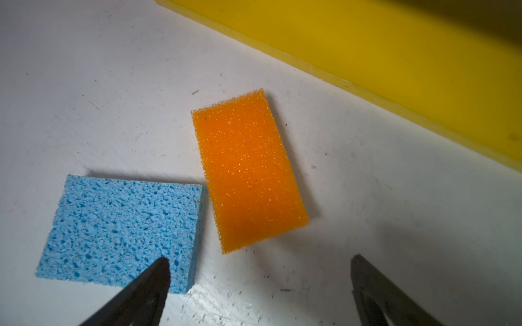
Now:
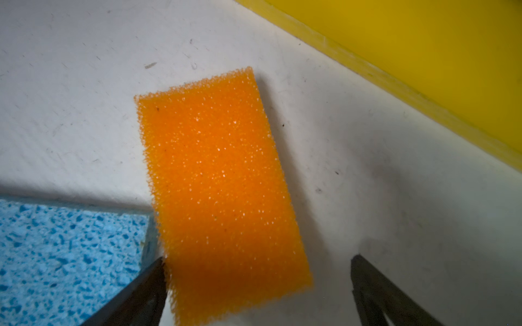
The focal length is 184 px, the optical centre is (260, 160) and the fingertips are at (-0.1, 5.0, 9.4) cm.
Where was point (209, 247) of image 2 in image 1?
[241, 200]
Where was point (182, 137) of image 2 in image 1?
[221, 134]
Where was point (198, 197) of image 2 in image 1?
[232, 170]
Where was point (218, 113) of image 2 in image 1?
[243, 118]
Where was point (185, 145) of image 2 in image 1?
[222, 138]
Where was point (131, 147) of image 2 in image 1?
[185, 145]
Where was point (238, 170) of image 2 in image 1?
[257, 152]
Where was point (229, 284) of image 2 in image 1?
[254, 223]
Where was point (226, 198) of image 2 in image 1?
[250, 170]
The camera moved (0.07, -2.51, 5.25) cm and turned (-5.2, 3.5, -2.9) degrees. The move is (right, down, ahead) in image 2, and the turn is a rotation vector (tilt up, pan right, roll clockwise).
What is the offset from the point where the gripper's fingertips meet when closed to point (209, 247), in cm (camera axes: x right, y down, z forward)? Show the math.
Match in image 1: (241, 200)
Lens distortion: small
With the camera's turn undone = (241, 200) rotated by (5.2, -3.5, 2.9) degrees = (228, 182)
Shift in y = 182 - 247 = -65 px
Pixels from centre = 182 - 160 = 22 px
Depth = (focal length · move down - pixels from centre · move ahead) / shift = (184 · (-2.51) - 22 · 5.25) / (-65) = (-461.84 - 115.5) / (-65) = -577.34 / (-65) = 8.9 cm
Right of the camera ≈ -2.5 cm
Down from the camera ≈ 4.0 cm
From the fingertips = (right, down, depth) - fingertips = (-2.5, 4.0, 8.9) - (-0.1, 5.0, 9.4) = (-2.4, -1.0, -0.5) cm
Between the fingers? maybe
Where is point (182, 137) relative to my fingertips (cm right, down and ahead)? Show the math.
Match in image 1: (221, 134)
Lens distortion: small
With the camera's turn undone = (221, 134) rotated by (5.2, -3.5, 2.9) degrees = (210, 114)
Shift in x = 210 - 182 = 28 px
Pixels from centre = 210 - 260 = -50 px
Depth = (focal length · move right - pixels from centre · move ahead) / shift = (184 · 0.07 - (-50) · 5.25) / 28 = (12.88 - (-262.5)) / 28 = 275.38 / 28 = 9.8 cm
Right of the camera = (x - centre x) · depth / focal length = (182 - 260) · 9.8 / 184 = -4.2 cm
Down from the camera = (y - centre y) · depth / focal length = (137 - 160) · 9.8 / 184 = -1.2 cm
From the fingertips = (right, down, depth) - fingertips = (-4.2, -1.2, 9.8) - (-0.1, 5.0, 9.4) = (-4.1, -6.2, 0.4) cm
Between the fingers? no
